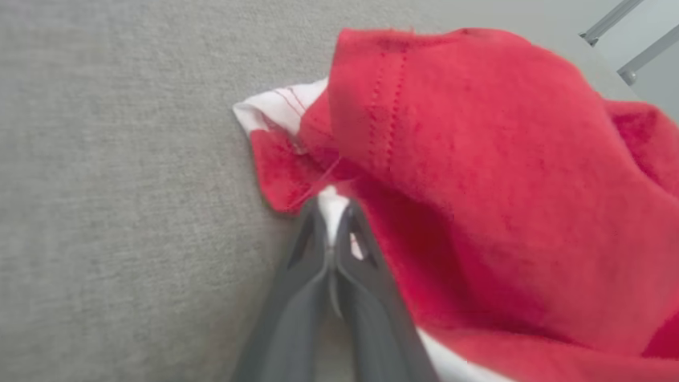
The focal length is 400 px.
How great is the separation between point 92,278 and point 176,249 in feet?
0.069

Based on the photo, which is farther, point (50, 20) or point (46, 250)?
point (50, 20)

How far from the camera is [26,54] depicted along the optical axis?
116mm

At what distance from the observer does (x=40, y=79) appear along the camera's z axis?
0.115 meters

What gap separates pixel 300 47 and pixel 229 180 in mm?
89

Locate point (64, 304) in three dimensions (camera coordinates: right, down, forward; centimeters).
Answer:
(-6.4, 2.6, 9.2)

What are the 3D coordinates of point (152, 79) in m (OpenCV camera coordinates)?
(-0.066, -0.039, 0.136)

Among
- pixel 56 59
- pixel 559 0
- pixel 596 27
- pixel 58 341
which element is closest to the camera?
pixel 58 341

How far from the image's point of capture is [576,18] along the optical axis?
87.7 cm

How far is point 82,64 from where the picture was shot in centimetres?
12.5

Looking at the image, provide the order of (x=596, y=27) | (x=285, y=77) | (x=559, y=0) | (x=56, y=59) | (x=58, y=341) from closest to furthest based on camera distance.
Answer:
(x=58, y=341)
(x=56, y=59)
(x=285, y=77)
(x=559, y=0)
(x=596, y=27)

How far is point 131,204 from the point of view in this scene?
4.35 inches

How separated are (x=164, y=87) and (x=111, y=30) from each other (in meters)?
0.031

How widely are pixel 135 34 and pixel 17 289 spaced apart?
3.82 inches

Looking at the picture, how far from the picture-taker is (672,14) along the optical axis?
33.32 inches

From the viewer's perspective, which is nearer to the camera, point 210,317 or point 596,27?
point 210,317

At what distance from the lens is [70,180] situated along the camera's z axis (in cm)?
10.5

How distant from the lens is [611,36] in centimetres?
95.0

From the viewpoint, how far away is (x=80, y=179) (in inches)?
4.20

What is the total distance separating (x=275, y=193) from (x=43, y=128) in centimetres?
6.8

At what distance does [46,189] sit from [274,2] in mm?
145

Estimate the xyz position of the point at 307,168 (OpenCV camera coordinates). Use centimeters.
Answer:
(-1.0, -0.7, 12.9)

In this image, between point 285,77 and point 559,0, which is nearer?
point 285,77
